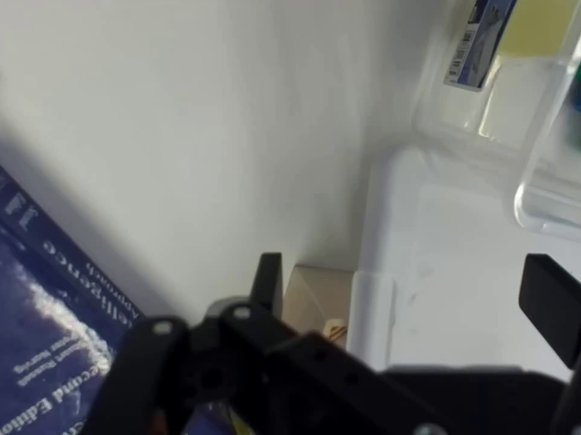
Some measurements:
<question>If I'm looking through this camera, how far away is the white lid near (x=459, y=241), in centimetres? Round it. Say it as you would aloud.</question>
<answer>Twenty-eight centimetres</answer>
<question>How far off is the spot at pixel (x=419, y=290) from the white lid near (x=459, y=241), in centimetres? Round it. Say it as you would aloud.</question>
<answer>Five centimetres</answer>
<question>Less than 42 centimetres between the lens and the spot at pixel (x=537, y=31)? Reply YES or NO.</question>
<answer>YES</answer>
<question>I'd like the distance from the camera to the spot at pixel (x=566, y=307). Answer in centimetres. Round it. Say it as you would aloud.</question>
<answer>Twelve centimetres</answer>
